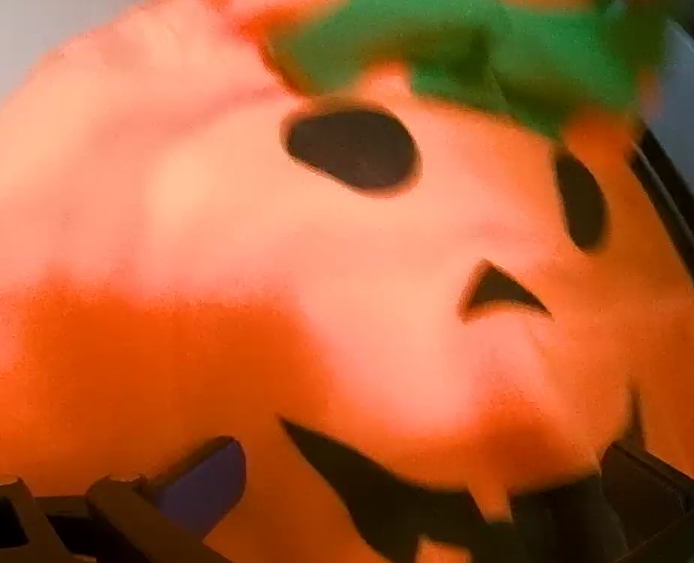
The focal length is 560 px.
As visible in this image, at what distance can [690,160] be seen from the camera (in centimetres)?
40.3

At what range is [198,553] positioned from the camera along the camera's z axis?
0.243ft

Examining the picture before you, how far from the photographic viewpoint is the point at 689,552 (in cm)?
6.4

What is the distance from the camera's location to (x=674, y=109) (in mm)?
416

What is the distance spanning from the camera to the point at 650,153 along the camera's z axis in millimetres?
432

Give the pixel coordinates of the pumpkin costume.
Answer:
(240,293)

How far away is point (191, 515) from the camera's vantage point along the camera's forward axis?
0.351 feet

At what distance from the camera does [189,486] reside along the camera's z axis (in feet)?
0.354
